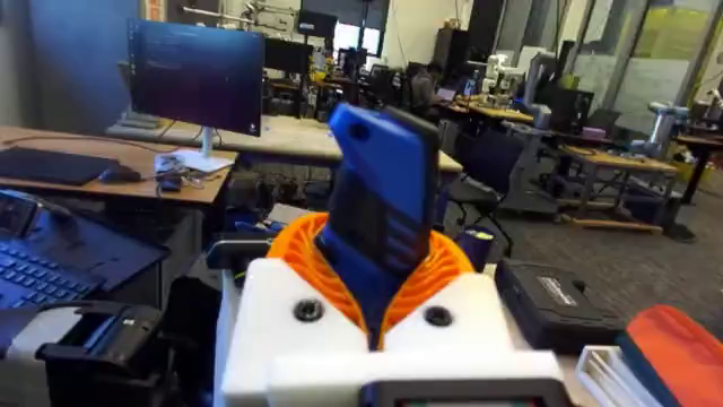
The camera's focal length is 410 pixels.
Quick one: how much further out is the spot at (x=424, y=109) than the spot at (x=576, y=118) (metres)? 0.84m
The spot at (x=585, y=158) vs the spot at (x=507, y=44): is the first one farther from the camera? no
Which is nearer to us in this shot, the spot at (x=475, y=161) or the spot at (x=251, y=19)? the spot at (x=475, y=161)
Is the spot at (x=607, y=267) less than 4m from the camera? yes
